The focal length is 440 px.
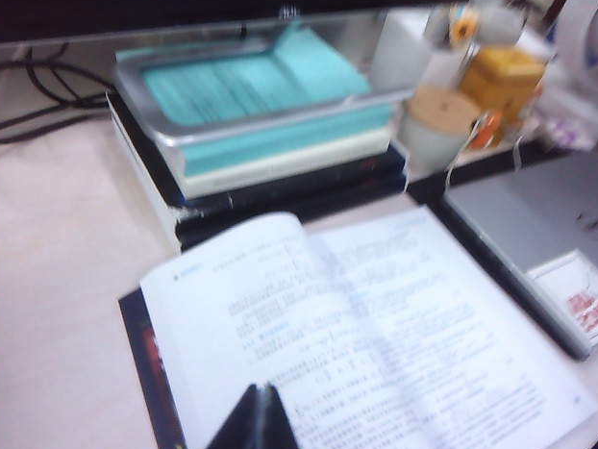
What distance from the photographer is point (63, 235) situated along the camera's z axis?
0.416m

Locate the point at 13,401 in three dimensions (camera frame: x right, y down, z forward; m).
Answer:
(-0.204, 0.127, 0.315)

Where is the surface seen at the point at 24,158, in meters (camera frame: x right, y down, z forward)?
(-0.292, -0.071, 0.470)

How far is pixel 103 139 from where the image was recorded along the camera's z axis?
51.1 centimetres

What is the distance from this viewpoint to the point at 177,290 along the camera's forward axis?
1.196 feet

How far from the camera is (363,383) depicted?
302 mm

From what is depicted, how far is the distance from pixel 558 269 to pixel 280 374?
0.343 meters

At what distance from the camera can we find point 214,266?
1.203 feet

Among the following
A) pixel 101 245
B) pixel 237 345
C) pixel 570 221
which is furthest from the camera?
pixel 570 221

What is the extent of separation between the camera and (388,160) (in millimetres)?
512

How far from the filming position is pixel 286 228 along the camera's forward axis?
1.272 feet

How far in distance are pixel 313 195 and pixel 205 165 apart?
0.421 ft

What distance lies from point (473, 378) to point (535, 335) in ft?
0.306

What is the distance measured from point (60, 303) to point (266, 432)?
35.0 centimetres

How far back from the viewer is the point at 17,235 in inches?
16.03

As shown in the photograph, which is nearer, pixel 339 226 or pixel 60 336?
pixel 60 336

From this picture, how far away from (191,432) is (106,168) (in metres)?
0.301

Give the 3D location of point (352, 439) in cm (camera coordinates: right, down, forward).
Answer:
(3.4, 13.7, 27.9)

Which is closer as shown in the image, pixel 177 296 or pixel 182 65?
pixel 177 296

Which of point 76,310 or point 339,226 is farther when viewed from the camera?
point 339,226

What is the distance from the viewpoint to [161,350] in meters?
0.348

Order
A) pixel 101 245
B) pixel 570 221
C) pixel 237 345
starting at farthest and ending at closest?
pixel 570 221 > pixel 101 245 > pixel 237 345

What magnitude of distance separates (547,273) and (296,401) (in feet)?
1.068
